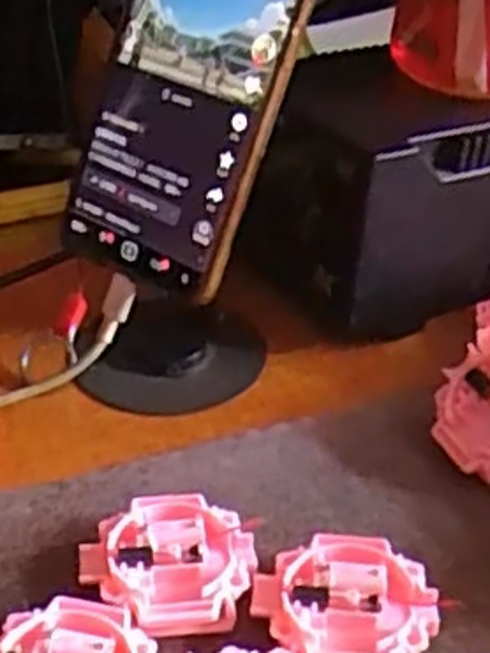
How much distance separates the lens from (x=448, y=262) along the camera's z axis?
450mm

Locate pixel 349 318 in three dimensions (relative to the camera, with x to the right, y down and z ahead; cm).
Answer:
(4.3, -0.3, 43.4)

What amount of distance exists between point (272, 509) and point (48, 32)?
339 mm

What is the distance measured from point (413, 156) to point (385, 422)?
0.343 ft

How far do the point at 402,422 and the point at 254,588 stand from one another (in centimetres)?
11.3

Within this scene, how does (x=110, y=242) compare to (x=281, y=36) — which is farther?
(x=110, y=242)

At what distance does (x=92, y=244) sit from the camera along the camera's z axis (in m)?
0.409

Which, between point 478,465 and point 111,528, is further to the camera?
point 478,465

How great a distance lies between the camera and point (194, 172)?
0.379m

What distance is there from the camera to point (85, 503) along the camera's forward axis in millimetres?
365

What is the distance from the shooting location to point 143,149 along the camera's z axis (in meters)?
0.393

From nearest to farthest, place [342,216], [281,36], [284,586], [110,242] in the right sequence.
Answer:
[284,586] → [281,36] → [110,242] → [342,216]

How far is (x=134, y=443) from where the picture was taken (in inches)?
15.87

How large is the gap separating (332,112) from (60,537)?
8.90 inches

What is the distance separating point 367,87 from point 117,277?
16.8 cm

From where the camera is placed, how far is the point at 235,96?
374mm

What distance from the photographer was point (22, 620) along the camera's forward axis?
0.302 m

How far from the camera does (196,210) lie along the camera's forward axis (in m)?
0.381

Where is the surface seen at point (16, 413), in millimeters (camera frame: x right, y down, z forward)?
(-91, 35, 408)

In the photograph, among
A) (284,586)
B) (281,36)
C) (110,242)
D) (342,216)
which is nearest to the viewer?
(284,586)

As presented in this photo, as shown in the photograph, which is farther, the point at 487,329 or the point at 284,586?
the point at 487,329

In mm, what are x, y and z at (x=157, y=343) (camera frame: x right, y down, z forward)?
(-38, 7, 448)

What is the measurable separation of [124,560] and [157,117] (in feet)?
0.545
